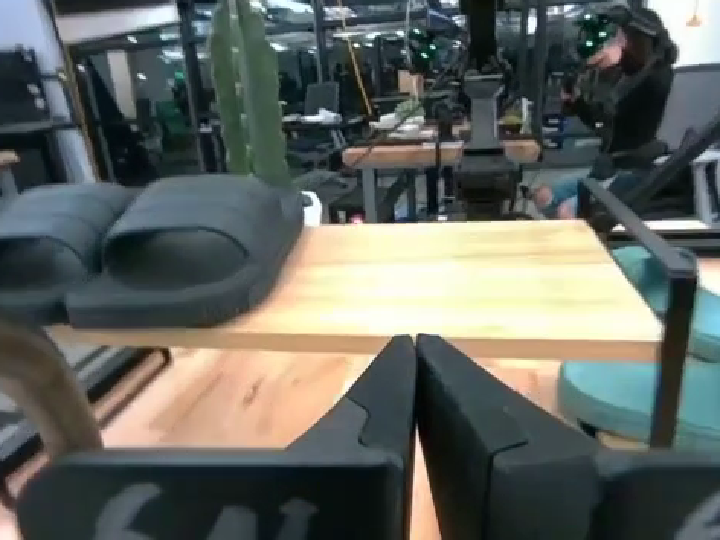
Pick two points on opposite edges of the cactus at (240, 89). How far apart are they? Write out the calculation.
Physical size ≈ 6.4 cm
Edge pixels: (217, 92), (278, 85)
Size in pixels = √((278 - 217)² + (92 - 85)²) = 61 px
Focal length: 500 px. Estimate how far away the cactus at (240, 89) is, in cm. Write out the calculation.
Depth = focal length · physical size / size in pixels = 500 · 6.4 / 61 = 52.5 cm
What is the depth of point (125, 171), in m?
5.118
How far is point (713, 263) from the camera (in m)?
0.666
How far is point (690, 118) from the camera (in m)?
2.167
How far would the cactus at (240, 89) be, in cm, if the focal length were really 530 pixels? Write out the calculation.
Depth = focal length · physical size / size in pixels = 530 · 6.4 / 61 = 55.6 cm
